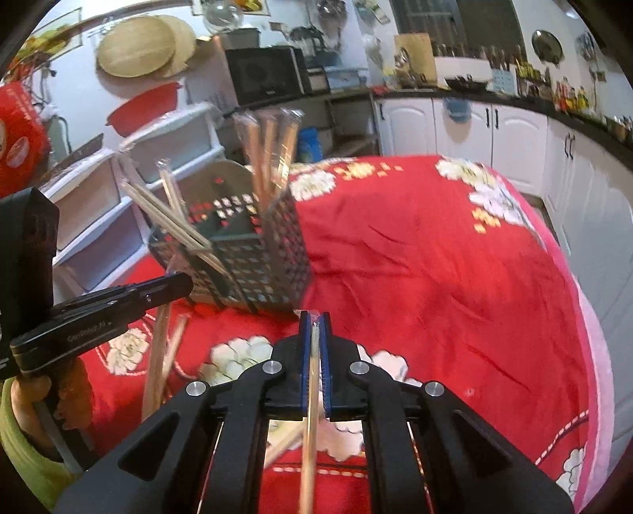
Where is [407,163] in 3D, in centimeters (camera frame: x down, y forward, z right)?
(-22.1, 49.5, 21.3)

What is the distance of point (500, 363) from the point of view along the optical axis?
0.148 metres

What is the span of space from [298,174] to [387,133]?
1.364 m

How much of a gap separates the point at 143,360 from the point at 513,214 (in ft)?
1.929

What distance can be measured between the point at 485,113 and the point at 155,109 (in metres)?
1.704

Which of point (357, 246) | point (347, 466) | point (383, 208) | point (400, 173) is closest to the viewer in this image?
point (347, 466)

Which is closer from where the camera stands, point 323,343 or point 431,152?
point 323,343

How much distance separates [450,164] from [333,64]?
1.423 m

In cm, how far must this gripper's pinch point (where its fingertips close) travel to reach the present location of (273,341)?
12.3

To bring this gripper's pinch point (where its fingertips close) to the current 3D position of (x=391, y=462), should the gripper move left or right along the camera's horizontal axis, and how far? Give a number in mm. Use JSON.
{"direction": "right", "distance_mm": 17}

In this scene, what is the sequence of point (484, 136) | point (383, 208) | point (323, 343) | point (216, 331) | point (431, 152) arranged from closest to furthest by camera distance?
point (323, 343) < point (216, 331) < point (383, 208) < point (484, 136) < point (431, 152)

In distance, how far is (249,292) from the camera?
254mm

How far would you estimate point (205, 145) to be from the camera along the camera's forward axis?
72.0 centimetres

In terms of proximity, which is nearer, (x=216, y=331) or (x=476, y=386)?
(x=476, y=386)

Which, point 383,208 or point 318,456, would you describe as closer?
point 318,456

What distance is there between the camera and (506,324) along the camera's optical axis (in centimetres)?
17.2

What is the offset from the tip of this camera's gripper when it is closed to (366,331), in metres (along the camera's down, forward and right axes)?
(0.031, 0.089, 0.048)

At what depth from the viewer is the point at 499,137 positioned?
1.062m

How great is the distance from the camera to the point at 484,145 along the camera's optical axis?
116.5 cm

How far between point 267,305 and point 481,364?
0.224 m

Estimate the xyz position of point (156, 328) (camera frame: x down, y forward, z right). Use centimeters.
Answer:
(5.4, 15.7, -12.4)

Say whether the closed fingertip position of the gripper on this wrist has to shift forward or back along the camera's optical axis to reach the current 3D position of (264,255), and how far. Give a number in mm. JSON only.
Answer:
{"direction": "forward", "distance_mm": 83}

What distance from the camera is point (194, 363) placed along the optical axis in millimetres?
225

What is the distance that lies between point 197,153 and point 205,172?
1.937 ft

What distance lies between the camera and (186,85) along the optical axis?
0.785m

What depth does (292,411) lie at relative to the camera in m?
0.065

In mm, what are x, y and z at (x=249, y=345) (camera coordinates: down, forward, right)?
(88, 233, -66)
